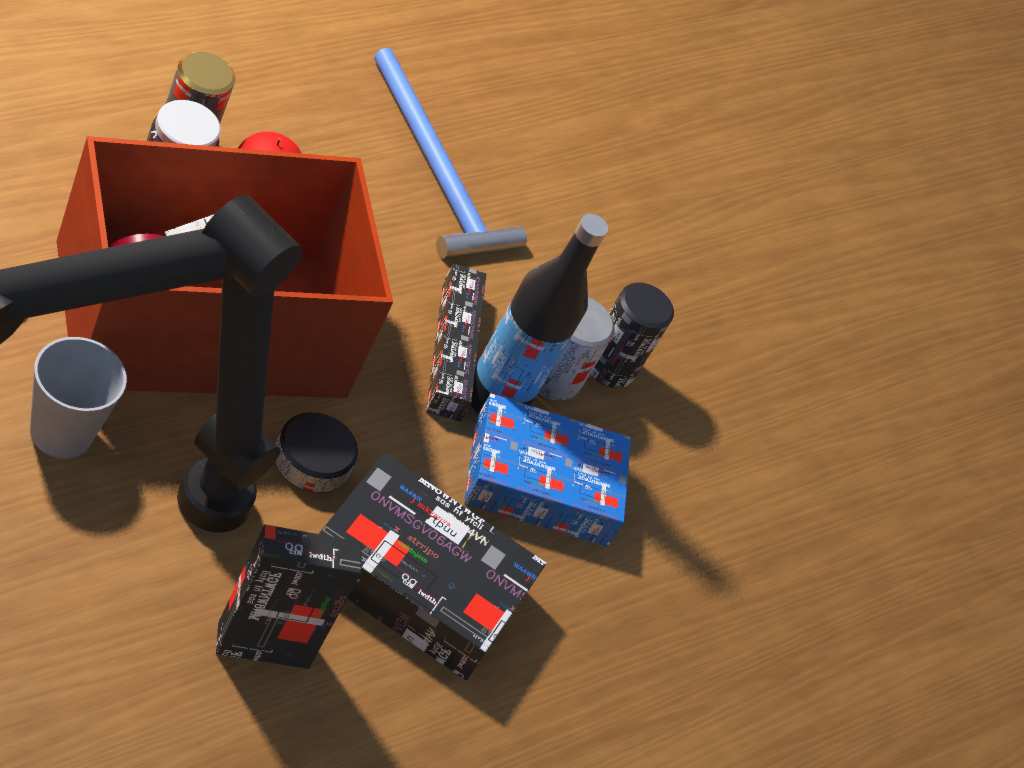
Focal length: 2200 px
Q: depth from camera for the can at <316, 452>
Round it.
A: approximately 2.3 m
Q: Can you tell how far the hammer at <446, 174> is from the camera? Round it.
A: approximately 2.6 m
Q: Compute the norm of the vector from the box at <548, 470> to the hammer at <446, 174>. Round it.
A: approximately 0.4 m
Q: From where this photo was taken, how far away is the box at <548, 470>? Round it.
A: approximately 2.4 m
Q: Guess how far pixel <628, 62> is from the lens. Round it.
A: approximately 2.9 m
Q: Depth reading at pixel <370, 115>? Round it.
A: approximately 2.7 m
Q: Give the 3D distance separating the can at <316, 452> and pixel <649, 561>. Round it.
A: approximately 0.4 m
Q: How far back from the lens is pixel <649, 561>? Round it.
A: approximately 2.4 m
